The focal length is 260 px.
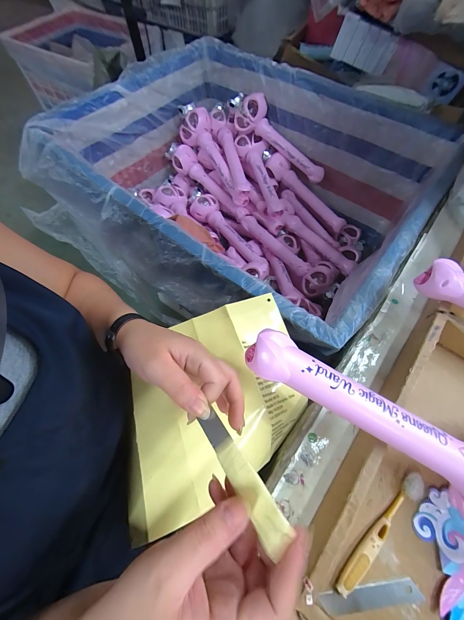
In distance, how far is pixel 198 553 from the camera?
15.6 cm

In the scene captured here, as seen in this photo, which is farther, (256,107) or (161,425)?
(256,107)

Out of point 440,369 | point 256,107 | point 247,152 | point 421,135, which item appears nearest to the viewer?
point 440,369

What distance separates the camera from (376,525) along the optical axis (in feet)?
0.909

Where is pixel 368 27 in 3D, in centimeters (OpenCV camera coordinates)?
(32.6, -67.6, 58.8)

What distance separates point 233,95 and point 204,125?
0.384 feet

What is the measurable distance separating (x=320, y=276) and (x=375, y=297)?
0.356 metres

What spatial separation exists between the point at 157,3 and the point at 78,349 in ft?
6.417

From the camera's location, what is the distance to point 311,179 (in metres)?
0.819

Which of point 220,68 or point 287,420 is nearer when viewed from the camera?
point 287,420

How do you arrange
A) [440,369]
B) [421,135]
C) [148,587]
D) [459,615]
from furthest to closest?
[421,135] > [440,369] > [459,615] > [148,587]

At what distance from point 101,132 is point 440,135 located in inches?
32.48

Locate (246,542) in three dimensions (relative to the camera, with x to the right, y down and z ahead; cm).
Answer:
(1.0, 16.1, 18.6)

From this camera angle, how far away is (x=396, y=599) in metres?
0.263

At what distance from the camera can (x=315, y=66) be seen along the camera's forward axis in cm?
67.2

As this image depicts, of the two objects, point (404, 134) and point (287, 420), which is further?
point (404, 134)

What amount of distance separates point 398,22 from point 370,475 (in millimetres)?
915

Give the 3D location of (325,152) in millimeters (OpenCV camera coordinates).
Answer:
(279, -473, 752)

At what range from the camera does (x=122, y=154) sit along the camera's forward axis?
74.1 cm

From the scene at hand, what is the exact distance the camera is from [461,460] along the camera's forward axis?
238 mm

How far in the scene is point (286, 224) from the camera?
0.825m

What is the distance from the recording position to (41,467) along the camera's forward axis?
0.711ft

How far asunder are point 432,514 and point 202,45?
1.083 m
